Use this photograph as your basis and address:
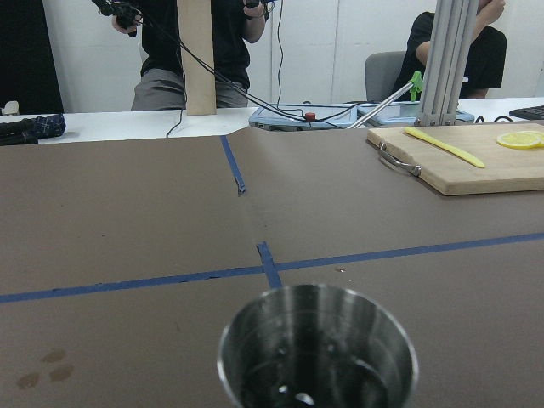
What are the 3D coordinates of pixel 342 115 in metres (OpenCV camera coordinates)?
(0.201, -0.260, 1.129)

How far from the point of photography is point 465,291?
305mm

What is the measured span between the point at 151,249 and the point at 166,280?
0.052 m

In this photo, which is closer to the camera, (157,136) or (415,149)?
(415,149)

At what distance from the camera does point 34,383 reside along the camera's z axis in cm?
22.7

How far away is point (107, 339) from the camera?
258mm

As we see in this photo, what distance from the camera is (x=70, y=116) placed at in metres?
1.219

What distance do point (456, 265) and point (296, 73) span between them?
2.411m

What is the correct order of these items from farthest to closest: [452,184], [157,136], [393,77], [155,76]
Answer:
[393,77]
[155,76]
[157,136]
[452,184]

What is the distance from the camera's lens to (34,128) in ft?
3.141

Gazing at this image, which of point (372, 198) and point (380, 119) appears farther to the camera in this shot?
point (380, 119)

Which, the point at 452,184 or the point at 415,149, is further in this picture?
the point at 415,149

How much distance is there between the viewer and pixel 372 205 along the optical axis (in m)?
0.441

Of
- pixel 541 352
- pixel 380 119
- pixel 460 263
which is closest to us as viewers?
pixel 541 352

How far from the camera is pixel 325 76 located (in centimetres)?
262.0

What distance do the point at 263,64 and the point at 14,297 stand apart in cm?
241.0

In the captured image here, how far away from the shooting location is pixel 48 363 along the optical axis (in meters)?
0.240

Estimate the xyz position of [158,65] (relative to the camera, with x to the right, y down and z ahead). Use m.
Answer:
(-0.443, -0.549, 1.537)

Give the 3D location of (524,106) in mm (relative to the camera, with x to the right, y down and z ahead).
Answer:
(900, -356, 1408)

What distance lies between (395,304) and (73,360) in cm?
22.0

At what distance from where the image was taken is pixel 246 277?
320 millimetres

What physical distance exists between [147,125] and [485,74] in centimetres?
156.6

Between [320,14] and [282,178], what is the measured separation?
7.445 feet
